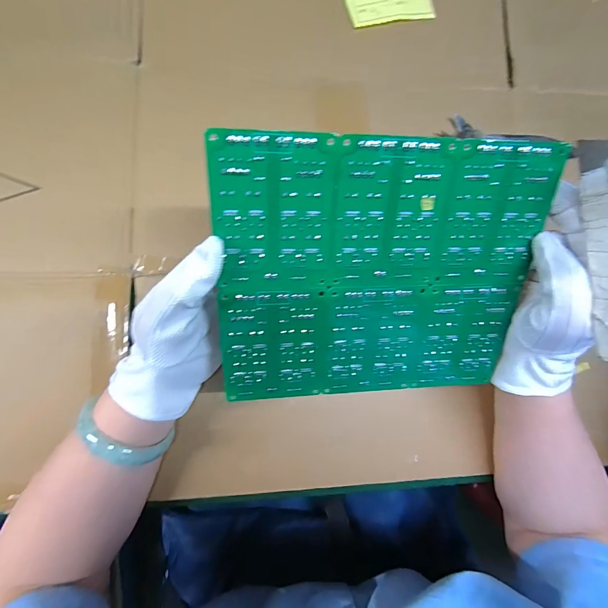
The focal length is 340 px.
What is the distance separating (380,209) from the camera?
0.20 meters

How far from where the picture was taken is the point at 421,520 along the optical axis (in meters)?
0.42

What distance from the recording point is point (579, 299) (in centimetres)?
20.0

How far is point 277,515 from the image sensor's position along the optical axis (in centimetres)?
41.5

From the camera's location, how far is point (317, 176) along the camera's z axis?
0.612 feet

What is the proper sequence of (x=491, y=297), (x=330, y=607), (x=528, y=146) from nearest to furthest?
(x=528, y=146) < (x=491, y=297) < (x=330, y=607)

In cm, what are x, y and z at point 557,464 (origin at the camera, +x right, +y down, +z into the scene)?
(21.3, 13.4, 28.1)

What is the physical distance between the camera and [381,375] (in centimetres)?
25.4

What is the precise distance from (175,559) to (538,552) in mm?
419

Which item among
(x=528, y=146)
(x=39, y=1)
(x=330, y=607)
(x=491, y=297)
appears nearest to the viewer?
(x=528, y=146)

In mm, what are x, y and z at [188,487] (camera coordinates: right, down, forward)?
(-103, 164, 298)

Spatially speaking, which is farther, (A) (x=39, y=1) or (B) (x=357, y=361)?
(A) (x=39, y=1)

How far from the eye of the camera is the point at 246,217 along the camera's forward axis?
0.626ft

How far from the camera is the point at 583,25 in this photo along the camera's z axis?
382 millimetres

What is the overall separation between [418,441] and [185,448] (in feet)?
0.72

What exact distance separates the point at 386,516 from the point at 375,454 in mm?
138

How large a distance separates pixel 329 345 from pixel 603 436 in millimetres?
453

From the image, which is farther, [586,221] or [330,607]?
[330,607]

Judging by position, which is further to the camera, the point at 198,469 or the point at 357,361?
the point at 198,469

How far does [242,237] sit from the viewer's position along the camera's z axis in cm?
19.6

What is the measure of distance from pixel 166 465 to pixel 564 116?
0.53 m

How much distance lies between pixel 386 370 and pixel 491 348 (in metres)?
0.08

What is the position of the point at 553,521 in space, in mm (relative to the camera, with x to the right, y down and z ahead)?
(223, 195, 300)
